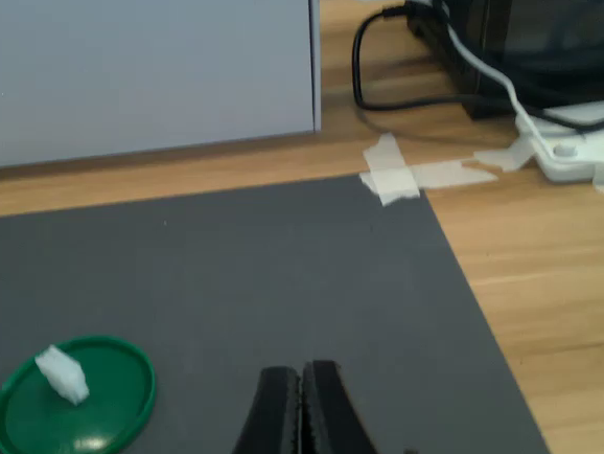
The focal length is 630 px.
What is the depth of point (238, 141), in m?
0.568
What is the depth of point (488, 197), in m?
0.477
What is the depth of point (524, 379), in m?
0.351
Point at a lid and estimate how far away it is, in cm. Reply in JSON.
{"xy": [102, 417], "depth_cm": 34.3}
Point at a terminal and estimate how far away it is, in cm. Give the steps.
Location: (63, 372)
Opposite edges: (46, 349), (83, 400)
Size in pixels = sqrt((83 - 46)^2 + (400 - 349)^2) = 63 px
True size ≈ 3.5 cm
Depth = focal length * true size / size in pixels = 630 * 3.5 / 63 = 35.0 cm
